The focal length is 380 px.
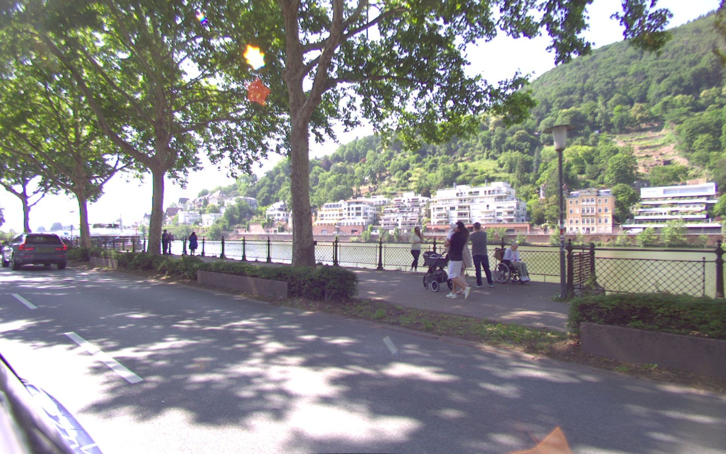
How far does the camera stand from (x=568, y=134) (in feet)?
26.9

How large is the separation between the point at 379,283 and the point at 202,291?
197 inches

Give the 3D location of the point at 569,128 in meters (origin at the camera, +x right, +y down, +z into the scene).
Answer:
(4.66, -2.07, 8.30)

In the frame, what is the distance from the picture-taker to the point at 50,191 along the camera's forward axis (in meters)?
43.8

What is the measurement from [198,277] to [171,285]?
1003mm

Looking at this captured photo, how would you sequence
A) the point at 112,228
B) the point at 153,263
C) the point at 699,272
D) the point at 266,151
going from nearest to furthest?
the point at 699,272 → the point at 153,263 → the point at 266,151 → the point at 112,228

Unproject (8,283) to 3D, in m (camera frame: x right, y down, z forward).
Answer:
(-11.31, 1.81, 12.23)

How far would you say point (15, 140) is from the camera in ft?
88.6

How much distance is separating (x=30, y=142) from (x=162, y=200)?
14137mm

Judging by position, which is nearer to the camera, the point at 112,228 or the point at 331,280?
the point at 331,280

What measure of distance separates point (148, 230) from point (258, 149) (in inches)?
330

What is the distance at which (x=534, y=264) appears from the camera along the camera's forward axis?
448 inches

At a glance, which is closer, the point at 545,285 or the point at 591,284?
the point at 591,284

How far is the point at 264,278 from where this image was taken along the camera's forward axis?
931 cm

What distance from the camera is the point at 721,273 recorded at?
6.80 metres

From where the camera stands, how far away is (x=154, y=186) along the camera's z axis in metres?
19.9

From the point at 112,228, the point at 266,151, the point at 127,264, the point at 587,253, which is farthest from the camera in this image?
the point at 112,228

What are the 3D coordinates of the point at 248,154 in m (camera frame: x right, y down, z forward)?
(-7.03, -4.46, 24.51)

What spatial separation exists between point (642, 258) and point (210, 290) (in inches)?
405

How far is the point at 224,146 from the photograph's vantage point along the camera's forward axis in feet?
78.9

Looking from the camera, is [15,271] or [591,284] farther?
[15,271]

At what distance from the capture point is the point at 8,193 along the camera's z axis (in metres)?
49.9

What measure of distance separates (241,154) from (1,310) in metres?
21.4
